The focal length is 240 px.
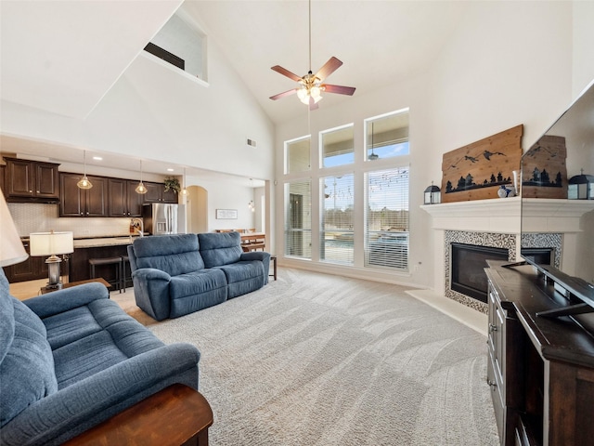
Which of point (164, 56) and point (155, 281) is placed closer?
point (155, 281)

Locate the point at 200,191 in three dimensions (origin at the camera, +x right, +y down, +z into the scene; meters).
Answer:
(-3.25, -1.05, 8.19)

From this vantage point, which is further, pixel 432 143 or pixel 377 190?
pixel 377 190

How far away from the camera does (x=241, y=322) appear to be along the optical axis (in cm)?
292

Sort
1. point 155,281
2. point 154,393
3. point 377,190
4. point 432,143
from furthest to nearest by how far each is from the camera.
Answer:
1. point 377,190
2. point 432,143
3. point 155,281
4. point 154,393

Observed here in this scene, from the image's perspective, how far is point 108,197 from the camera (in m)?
5.96

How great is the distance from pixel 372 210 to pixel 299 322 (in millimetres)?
3069

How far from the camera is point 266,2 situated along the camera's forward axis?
13.8 feet

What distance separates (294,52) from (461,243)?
15.2 ft

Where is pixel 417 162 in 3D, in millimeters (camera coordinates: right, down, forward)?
(2206, -1116, 4441)

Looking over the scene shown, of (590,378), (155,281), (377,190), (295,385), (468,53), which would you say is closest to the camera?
(590,378)

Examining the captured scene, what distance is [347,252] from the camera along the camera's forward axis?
545 cm

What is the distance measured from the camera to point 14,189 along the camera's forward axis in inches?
178

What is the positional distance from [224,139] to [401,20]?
3.98 metres

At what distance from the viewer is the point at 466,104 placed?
358cm

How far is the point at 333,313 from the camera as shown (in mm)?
3176

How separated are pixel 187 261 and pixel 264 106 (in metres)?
4.57

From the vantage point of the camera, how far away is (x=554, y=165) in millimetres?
1342

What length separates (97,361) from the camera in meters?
1.38

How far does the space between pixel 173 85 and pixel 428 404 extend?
5.93 meters

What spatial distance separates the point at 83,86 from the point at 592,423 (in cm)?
440

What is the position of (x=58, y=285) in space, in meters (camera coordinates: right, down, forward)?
(-2.56, 0.67, 2.60)

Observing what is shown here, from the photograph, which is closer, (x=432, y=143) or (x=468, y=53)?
(x=468, y=53)
